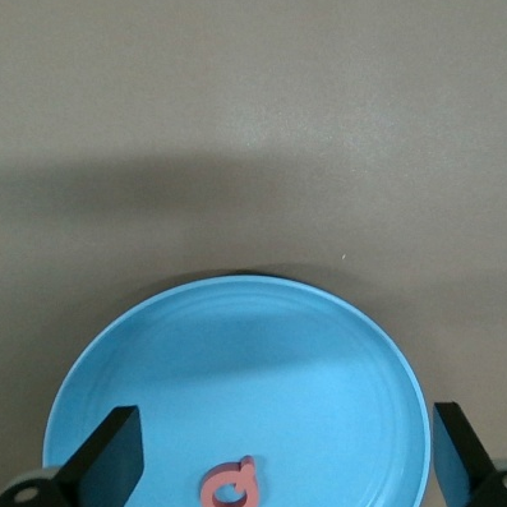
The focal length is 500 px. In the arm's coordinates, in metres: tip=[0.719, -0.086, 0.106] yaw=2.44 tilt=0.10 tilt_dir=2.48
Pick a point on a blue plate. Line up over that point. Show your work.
Blue plate: at (293, 358)
Where the gripper would land: (280, 322)
Gap right in the picture ≈ 0.007 m
Gap up in the picture ≈ -0.022 m
Picture right, in the arm's axes = (cos(yaw), sin(yaw)) = (cos(2.44), sin(2.44)) = (-0.764, 0.645)
Picture up, in the arm's axes = (-sin(yaw), cos(yaw)) = (-0.645, -0.764)
Move = gap right × picture right + gap up × picture up = 0.007 × (-0.764, 0.645) + (-0.022) × (-0.645, -0.764) = (0.009, 0.021) m
Target = tip + move = (0.719, -0.086) + (0.009, 0.021) = (0.728, -0.065) m
Length of the move = √(0.009² + 0.021²) = 0.023 m
Already lined up (within 0.02 m)? 0.023 ≥ 0.02, so no
